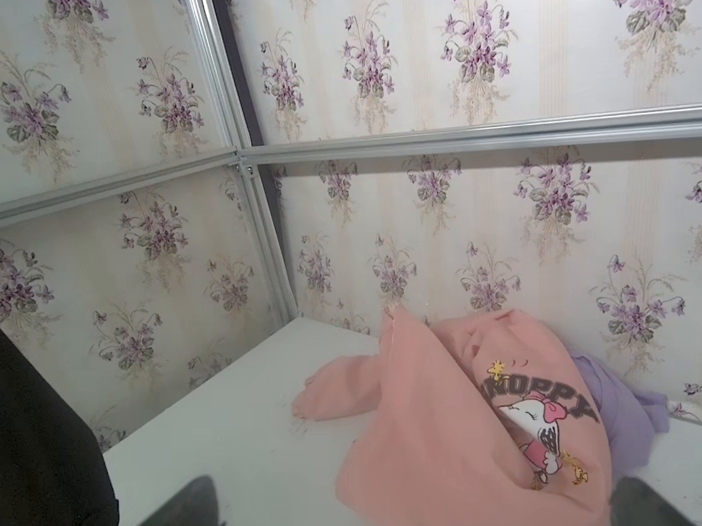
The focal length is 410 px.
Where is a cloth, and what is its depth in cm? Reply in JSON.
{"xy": [477, 468], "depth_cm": 42.7}
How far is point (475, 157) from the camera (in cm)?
66.7
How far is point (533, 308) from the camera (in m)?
0.691
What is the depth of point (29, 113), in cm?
61.2
